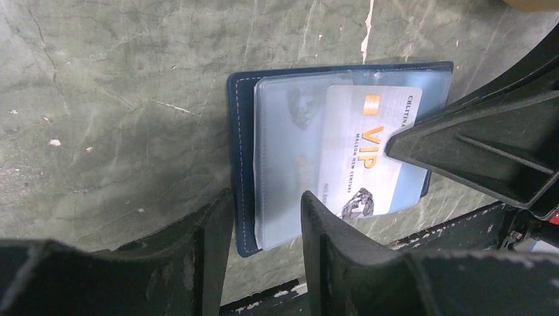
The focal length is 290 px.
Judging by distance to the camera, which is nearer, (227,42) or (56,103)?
(56,103)

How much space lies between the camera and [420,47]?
0.589 ft

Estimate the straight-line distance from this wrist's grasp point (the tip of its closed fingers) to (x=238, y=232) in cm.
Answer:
3.2

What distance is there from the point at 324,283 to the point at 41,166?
11.3cm

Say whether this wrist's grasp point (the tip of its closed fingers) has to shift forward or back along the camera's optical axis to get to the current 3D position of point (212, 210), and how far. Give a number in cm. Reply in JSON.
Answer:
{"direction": "back", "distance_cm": 4.4}

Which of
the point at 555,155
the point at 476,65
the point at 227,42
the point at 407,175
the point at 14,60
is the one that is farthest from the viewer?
the point at 476,65

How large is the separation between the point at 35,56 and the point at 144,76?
0.034 metres

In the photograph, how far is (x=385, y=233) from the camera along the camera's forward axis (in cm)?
23.9

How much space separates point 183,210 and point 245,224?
0.118ft

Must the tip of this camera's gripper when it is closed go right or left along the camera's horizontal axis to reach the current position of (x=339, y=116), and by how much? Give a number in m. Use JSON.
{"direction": "right", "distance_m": 0.039}

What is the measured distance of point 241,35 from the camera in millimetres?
125

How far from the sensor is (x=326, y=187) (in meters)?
0.169

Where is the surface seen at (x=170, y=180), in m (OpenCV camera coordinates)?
(-0.051, 0.010, 0.134)

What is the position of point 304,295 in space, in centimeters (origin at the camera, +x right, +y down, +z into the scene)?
(2.0, 10.3, 21.5)

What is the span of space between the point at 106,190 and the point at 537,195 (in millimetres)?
215

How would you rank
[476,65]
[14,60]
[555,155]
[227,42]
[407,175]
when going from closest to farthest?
[14,60], [227,42], [555,155], [407,175], [476,65]

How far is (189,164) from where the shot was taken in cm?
13.6

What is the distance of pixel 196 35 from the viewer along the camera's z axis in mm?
117

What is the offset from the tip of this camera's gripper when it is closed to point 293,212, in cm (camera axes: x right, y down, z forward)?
(1.5, 1.3, 1.5)

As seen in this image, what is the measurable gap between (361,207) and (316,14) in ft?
0.392

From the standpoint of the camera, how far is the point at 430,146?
0.160m

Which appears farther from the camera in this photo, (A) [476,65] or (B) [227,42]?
(A) [476,65]

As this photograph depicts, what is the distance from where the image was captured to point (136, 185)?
0.128m

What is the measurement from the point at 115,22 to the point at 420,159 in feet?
0.536

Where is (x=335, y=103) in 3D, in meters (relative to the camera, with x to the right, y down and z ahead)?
(0.029, -0.029, 0.148)

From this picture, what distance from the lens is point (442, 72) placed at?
172mm

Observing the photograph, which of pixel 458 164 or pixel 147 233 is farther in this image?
pixel 458 164
